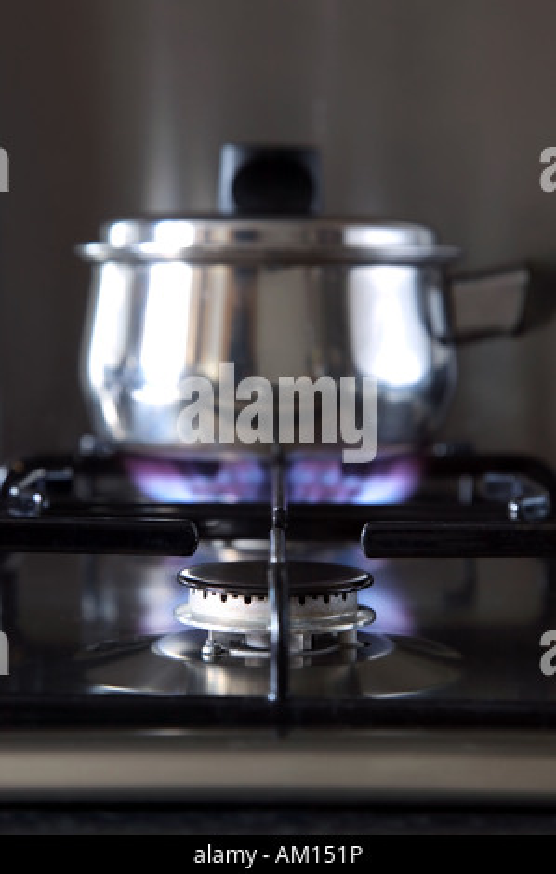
the pot handle at (268,181) real-world length (mm): 49
longest side of the burner cap at (259,579) (mm): 75
the pot lid at (268,242) length (mm): 178
est. length of the pot body at (261,341) (mm): 173
